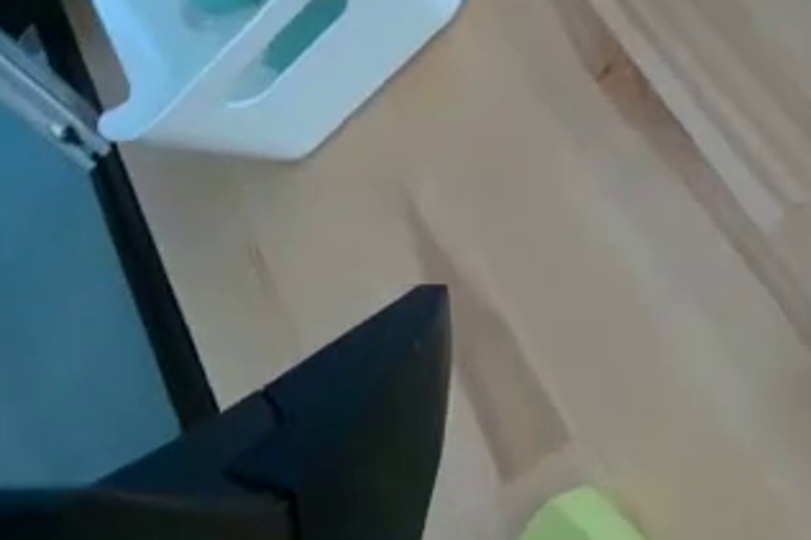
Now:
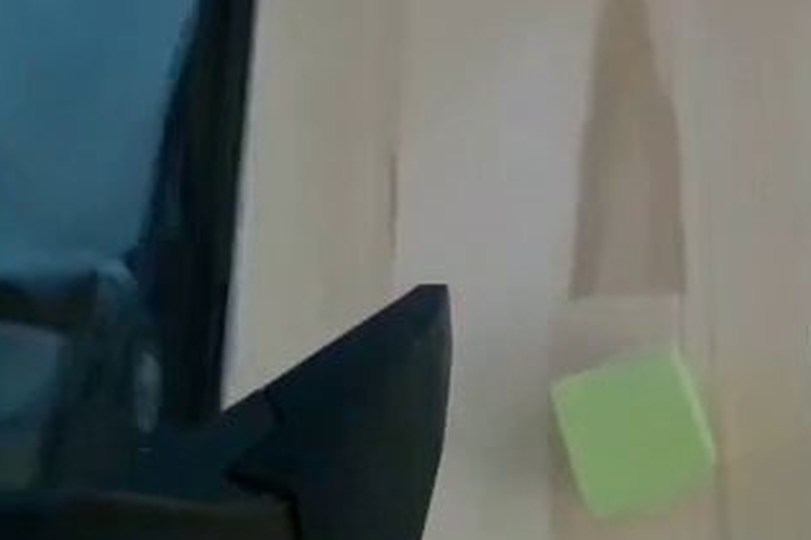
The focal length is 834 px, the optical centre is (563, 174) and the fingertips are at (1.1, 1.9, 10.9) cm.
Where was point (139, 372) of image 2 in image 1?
out of view
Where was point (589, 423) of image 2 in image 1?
out of view
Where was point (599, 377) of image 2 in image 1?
[534, 532]
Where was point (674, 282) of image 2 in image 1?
[559, 436]
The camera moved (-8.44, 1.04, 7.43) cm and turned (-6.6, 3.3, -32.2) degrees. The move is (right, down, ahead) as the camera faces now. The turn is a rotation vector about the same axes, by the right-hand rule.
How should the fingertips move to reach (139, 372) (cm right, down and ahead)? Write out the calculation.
Same point in image 1: out of view, so can't triangulate
Depth by eye ≈ 24.0 cm
Right of the camera = (x - centre x) × depth / focal length = (139 - 563) × 24.0 / 834 = -12.2 cm
Down from the camera = (y - centre y) × depth / focal length = (372 - 174) × 24.0 / 834 = 5.7 cm
From the fingertips = (right, down, depth) - fingertips = (-12.2, 5.7, 24.0) - (1.1, 1.9, 10.9) = (-13.3, 3.8, 13.1) cm
Would closing now pinch that exact spot? no
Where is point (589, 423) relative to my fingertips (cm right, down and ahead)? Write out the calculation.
Same point in image 1: out of view, so can't triangulate
Depth by eye ≈ 18.4 cm
Right of the camera = (x - centre x) × depth / focal length = (589 - 563) × 18.4 / 834 = 0.6 cm
Down from the camera = (y - centre y) × depth / focal length = (423 - 174) × 18.4 / 834 = 5.5 cm
From the fingertips = (right, down, depth) - fingertips = (0.6, 5.5, 18.4) - (1.1, 1.9, 10.9) = (-0.5, 3.6, 7.5) cm
Would closing now pinch that exact spot? no
